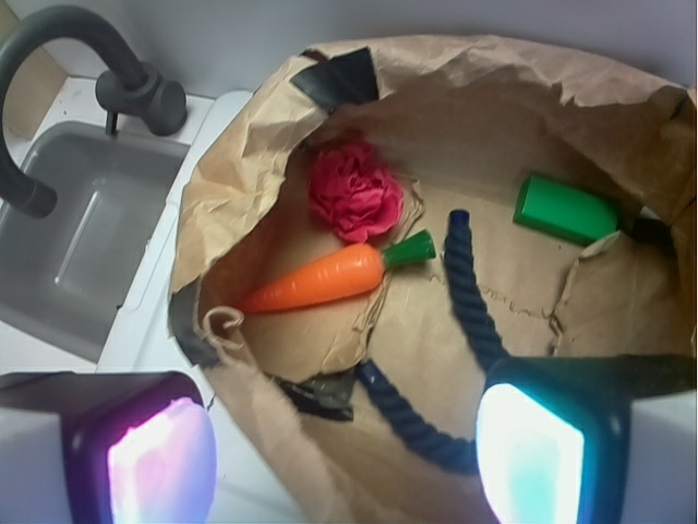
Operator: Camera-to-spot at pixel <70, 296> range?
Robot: 317 mm
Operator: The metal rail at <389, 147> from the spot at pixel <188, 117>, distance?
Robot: Not found
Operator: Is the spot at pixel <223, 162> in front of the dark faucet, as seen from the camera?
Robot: Yes
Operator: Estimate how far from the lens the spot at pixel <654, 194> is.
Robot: 173 mm
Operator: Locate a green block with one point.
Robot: <567, 211>
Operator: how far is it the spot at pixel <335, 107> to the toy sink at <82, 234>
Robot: 310 mm
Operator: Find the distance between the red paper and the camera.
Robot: 202 mm
